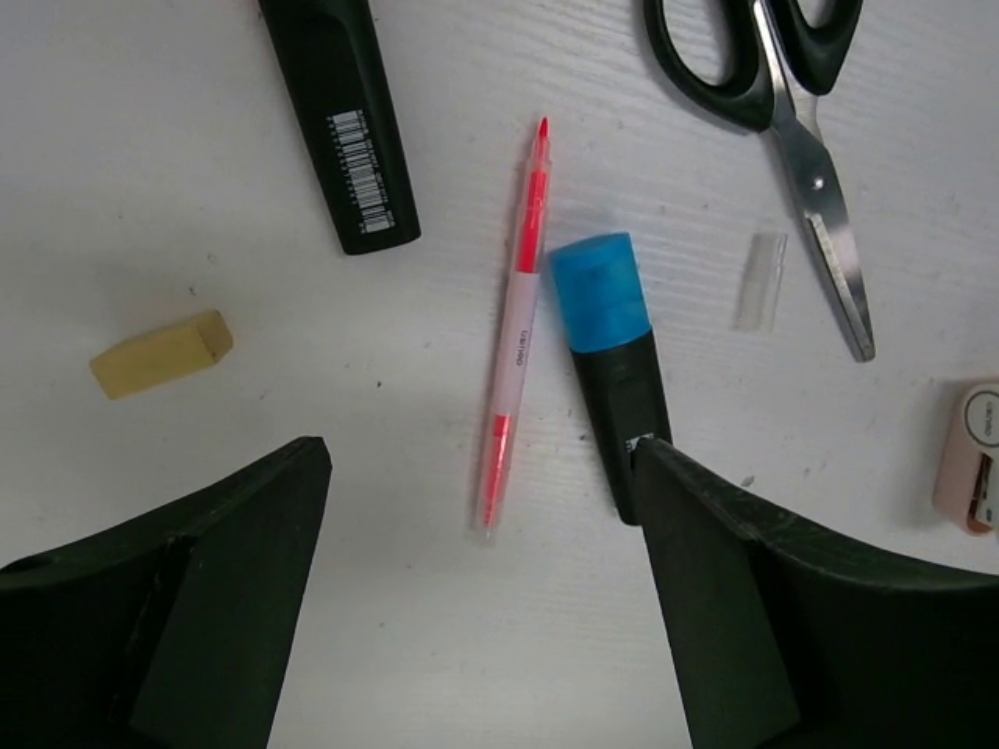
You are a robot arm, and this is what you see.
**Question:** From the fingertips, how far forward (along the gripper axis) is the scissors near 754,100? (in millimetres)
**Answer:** approximately 99 millimetres

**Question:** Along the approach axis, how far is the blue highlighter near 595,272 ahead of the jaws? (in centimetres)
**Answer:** approximately 6.1 centimetres

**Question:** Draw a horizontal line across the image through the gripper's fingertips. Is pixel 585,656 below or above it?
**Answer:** below

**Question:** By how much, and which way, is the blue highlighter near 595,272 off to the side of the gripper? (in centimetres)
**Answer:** right by 3.4 centimetres

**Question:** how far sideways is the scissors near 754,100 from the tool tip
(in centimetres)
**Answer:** right by 8.1 centimetres

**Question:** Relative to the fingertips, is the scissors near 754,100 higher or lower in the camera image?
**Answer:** higher

